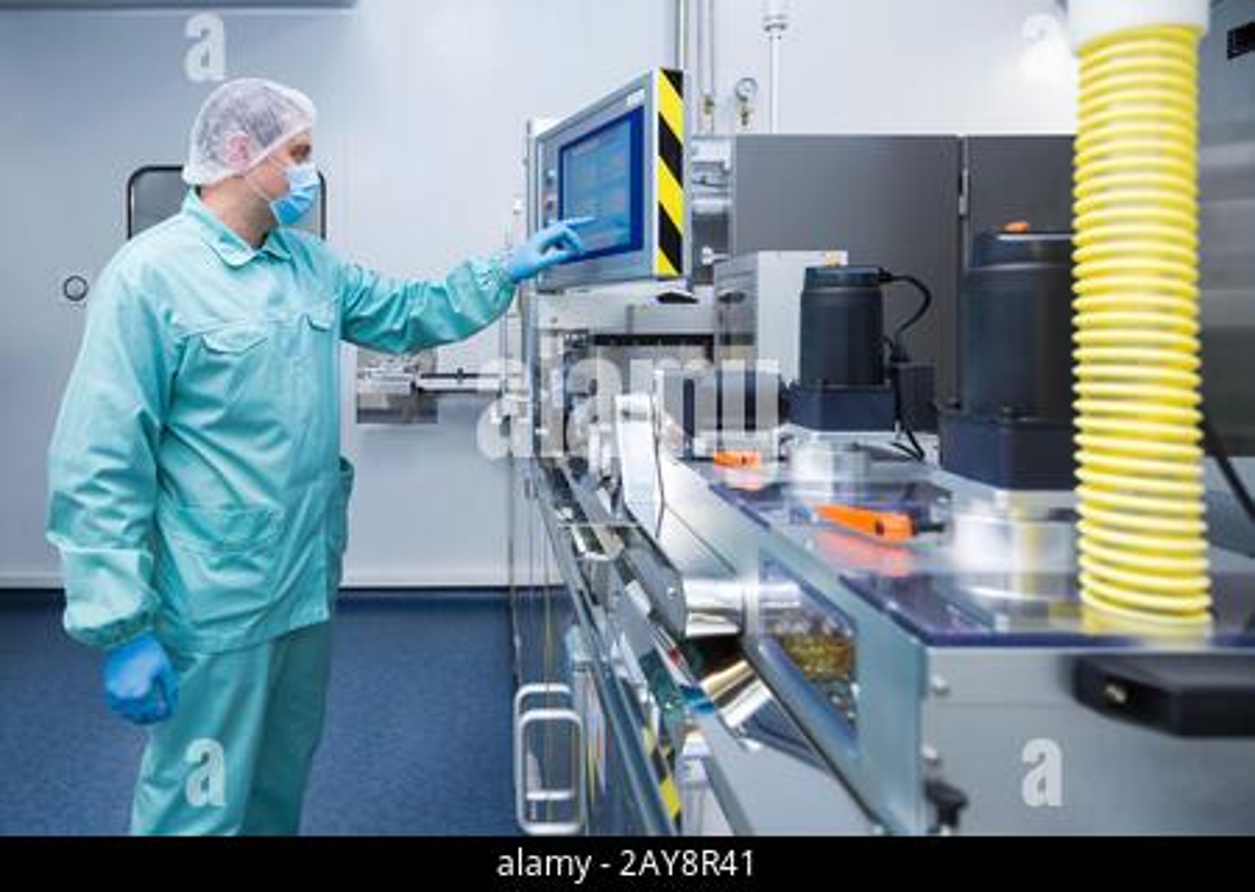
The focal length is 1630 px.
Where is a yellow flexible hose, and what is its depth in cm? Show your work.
Position in the image: (1139, 333)
Opposite edges: (1133, 32), (1144, 623)
Span in the image = √((1144 − 1133)² + (623 − 32)²) = 591 px
True span ≈ 58.4 cm
Depth = focal length × true span / span in the image = 1630 × 58.4 / 591 = 161.1 cm
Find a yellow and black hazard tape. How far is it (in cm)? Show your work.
Position in the image: (670, 174)
Opposite edges: (670, 71), (670, 277)
Span in the image = 277 − 71 = 206 px
True span ≈ 37.9 cm
Depth = focal length × true span / span in the image = 1630 × 37.9 / 206 = 299.9 cm
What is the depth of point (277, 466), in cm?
289.6
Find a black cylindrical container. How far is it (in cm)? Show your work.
Position in the image: (1016, 327)
Opposite edges: (1013, 416), (1022, 235)
Span in the image = √((1022 − 1013)² + (416 − 235)²) = 181 px
True span ≈ 20.3 cm
Depth = focal length × true span / span in the image = 1630 × 20.3 / 181 = 182.8 cm
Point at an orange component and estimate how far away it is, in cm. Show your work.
Position in the image: (871, 522)
Opposite edges: (821, 511), (913, 531)
Span in the image = √((913 − 821)² + (531 − 511)²) = 94 px
True span ≈ 10.9 cm
Depth = focal length × true span / span in the image = 1630 × 10.9 / 94 = 189.0 cm
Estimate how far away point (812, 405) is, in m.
2.579
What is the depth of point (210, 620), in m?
2.811
